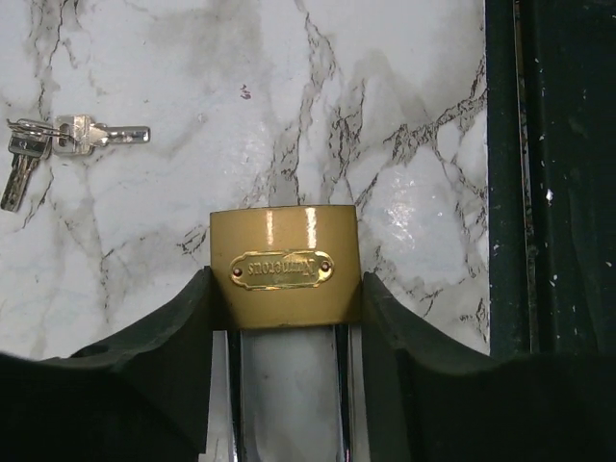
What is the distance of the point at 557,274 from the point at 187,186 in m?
0.160

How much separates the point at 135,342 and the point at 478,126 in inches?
6.15

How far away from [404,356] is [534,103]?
15.1 centimetres

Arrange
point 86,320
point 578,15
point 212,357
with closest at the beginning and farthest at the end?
point 212,357 < point 86,320 < point 578,15

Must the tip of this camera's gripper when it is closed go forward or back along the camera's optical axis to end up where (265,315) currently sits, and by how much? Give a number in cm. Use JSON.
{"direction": "back", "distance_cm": 2.0}

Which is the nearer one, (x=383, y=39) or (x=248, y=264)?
(x=248, y=264)

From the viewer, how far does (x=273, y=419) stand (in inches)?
5.75

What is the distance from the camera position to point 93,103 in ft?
0.548

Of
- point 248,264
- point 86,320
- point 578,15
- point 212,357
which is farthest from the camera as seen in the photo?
point 578,15

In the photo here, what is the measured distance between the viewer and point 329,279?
13.1 centimetres

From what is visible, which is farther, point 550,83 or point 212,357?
point 550,83

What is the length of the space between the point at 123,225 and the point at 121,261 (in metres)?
0.015

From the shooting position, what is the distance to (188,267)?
0.510 feet

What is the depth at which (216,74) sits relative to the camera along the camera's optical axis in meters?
0.169

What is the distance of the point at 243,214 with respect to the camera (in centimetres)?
13.5

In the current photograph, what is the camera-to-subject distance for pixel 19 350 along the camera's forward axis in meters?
0.151

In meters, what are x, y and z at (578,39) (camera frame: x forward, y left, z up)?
(0.171, -0.123, 0.090)

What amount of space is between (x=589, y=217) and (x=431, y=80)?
90 mm

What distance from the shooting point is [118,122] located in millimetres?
166

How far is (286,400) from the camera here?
14.7 centimetres

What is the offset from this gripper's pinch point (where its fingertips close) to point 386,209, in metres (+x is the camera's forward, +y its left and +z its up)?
(0.010, -0.038, 0.030)

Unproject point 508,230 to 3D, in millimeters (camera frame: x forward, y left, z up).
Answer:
(158, -84, 2)

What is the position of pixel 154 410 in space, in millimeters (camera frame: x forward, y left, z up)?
(61, 26, -29)

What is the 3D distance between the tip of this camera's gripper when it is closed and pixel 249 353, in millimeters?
33

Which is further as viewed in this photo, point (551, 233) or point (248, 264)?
point (551, 233)

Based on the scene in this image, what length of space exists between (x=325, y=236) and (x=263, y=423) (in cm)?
7.8

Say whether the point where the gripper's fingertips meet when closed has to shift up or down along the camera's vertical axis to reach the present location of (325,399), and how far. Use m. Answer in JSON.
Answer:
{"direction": "down", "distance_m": 0.046}
